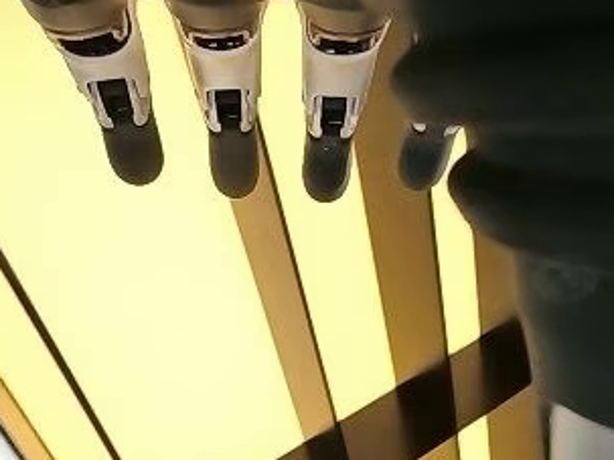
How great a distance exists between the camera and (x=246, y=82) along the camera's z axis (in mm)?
154

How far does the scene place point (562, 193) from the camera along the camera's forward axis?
6.6 cm

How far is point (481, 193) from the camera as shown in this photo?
0.239ft

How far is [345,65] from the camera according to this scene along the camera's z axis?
151 millimetres

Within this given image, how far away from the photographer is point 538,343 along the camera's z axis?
7.7 centimetres
